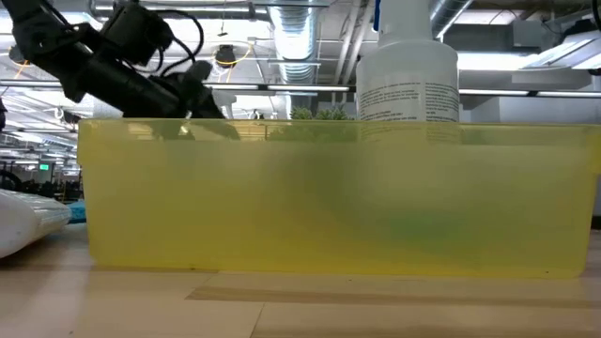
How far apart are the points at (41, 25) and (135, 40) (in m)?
0.102
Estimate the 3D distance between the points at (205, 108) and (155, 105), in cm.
6.2
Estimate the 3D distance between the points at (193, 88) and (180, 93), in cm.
2.0
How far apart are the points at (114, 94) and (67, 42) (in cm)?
7.5
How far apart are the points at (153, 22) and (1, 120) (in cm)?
24.4
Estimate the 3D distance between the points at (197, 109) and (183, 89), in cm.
3.1
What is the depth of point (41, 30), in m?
0.365
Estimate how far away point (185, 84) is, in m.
0.360
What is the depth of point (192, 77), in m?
0.358
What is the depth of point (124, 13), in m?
0.391
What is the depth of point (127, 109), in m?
0.399
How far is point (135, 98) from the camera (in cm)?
38.6
